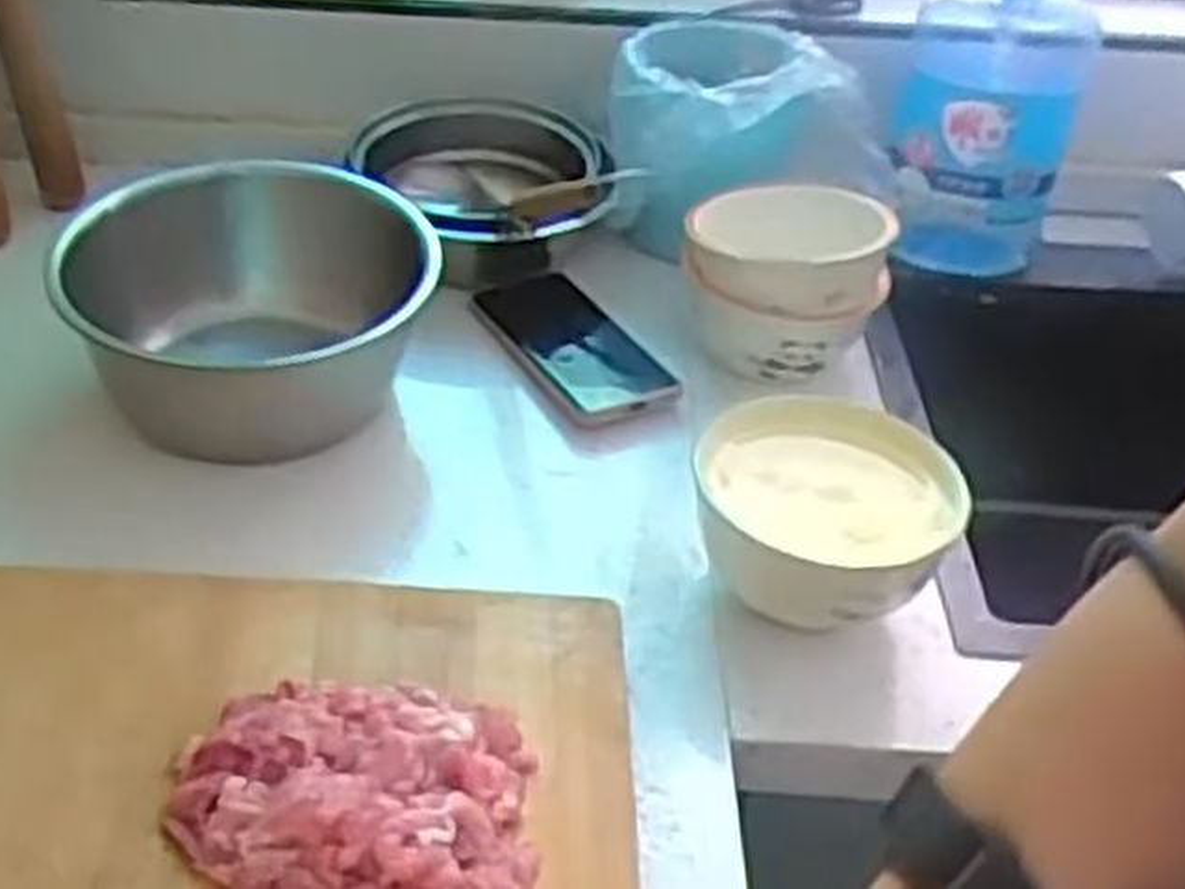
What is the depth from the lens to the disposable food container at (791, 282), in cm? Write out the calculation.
Edges: (683, 229), (900, 229)
Actual size across the line of sight: about 14.0 cm
Size in pixels = 900 - 683 = 217 px
Focal length: about 1390 px
Depth = focal length * actual size / size in pixels = 1390 * 14.0 / 217 = 89.7 cm
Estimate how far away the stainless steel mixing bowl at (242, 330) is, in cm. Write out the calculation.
Edges: (44, 285), (439, 285)
Actual size across the line of sight: about 23.7 cm
Size in pixels = 439 - 44 = 395 px
Depth = focal length * actual size / size in pixels = 1390 * 23.7 / 395 = 83.4 cm
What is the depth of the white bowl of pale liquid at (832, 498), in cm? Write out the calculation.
Edges: (699, 512), (972, 512)
Actual size across the line of sight: about 14.5 cm
Size in pixels = 972 - 699 = 273 px
Depth = focal length * actual size / size in pixels = 1390 * 14.5 / 273 = 73.8 cm
